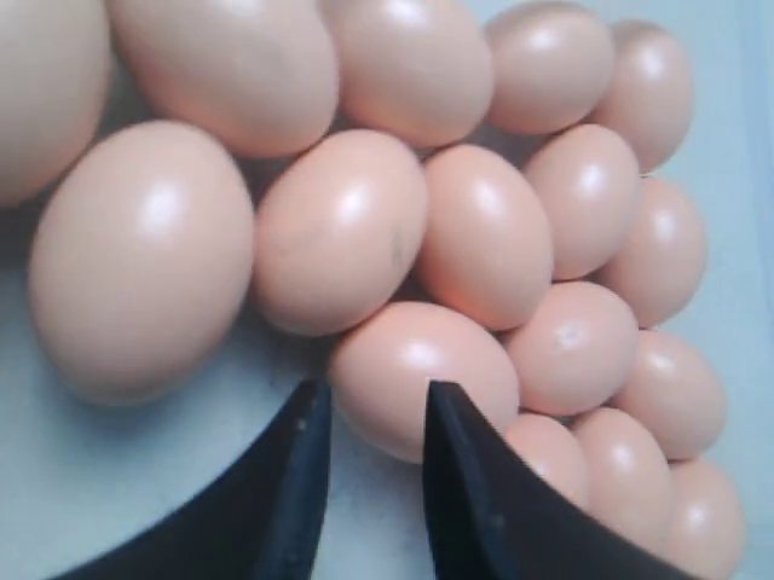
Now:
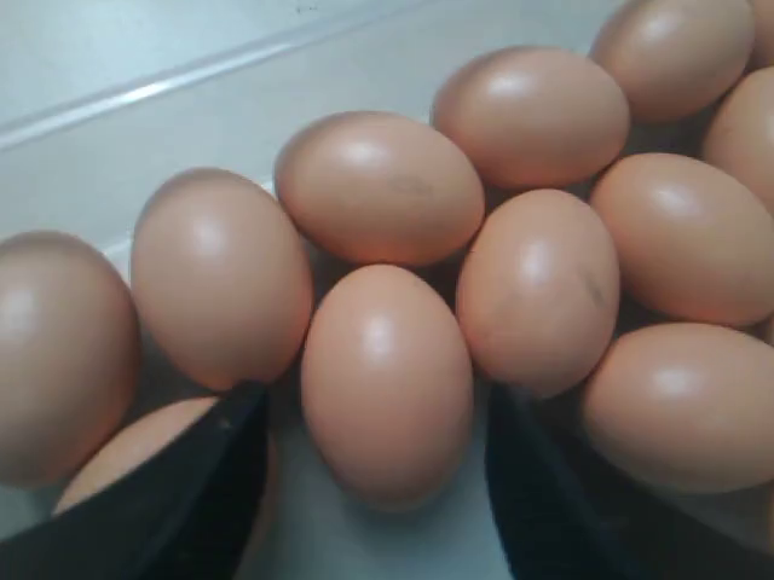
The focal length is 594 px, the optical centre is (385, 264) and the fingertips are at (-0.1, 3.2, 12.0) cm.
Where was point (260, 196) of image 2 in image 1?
out of view
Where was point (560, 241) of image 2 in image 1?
[386, 190]
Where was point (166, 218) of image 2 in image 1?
out of view
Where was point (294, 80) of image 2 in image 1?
out of view
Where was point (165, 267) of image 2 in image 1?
out of view
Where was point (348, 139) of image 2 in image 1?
out of view
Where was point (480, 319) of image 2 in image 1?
[280, 233]
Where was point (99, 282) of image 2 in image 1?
out of view
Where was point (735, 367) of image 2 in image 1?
[476, 360]
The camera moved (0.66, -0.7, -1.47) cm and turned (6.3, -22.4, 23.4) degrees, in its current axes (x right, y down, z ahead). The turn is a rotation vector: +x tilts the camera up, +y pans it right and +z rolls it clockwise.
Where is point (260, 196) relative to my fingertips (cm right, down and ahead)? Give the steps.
Same point in image 1: out of view, so can't triangulate
Depth by eye: about 15.1 cm
Right of the camera = (x - centre x) * depth / focal length = (260 - 385) * 15.1 / 594 = -3.2 cm
Down from the camera = (y - centre y) * depth / focal length = (196 - 264) * 15.1 / 594 = -1.7 cm
From the fingertips = (right, down, depth) - fingertips = (-3.2, -1.7, 15.1) - (-0.1, 3.2, 12.0) = (-3.1, -4.9, 3.1) cm
Between the fingers? no
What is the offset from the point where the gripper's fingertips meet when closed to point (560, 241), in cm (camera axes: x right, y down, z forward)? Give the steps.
Same point in image 1: (386, 190)
Lens distortion: small
Corrected for the turn = (386, 190) rotated by (-6.3, 22.4, -23.4) degrees = (604, 208)
Shift in x = 604 - 560 = 44 px
Pixels from centre = 604 - 385 = 219 px
Depth = (focal length * move right - pixels from centre * move ahead) / shift = (594 * 0.66 - 219 * (-1.47)) / 44 = (392.04 - (-321.93)) / 44 = 713.97 / 44 = 16.2 cm
Right of the camera = (x - centre x) * depth / focal length = (560 - 385) * 16.2 / 594 = 4.8 cm
Down from the camera = (y - centre y) * depth / focal length = (241 - 264) * 16.2 / 594 = -0.6 cm
From the fingertips = (right, down, depth) - fingertips = (4.8, -0.6, 16.2) - (-0.1, 3.2, 12.0) = (4.9, -3.8, 4.2) cm
Between the fingers? no
